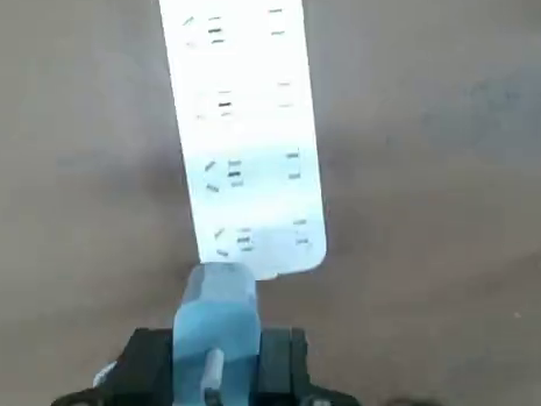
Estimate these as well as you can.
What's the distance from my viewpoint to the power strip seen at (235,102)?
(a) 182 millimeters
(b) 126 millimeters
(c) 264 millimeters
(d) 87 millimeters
(c) 264 millimeters
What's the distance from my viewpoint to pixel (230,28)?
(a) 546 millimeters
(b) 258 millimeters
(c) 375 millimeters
(b) 258 millimeters
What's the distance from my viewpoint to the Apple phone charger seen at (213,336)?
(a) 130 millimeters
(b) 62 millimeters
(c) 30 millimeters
(a) 130 millimeters
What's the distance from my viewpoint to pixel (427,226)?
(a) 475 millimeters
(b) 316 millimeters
(b) 316 millimeters
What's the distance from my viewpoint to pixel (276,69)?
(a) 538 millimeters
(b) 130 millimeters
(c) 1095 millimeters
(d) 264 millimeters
(d) 264 millimeters
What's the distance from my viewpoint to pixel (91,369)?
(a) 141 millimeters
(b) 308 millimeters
(b) 308 millimeters
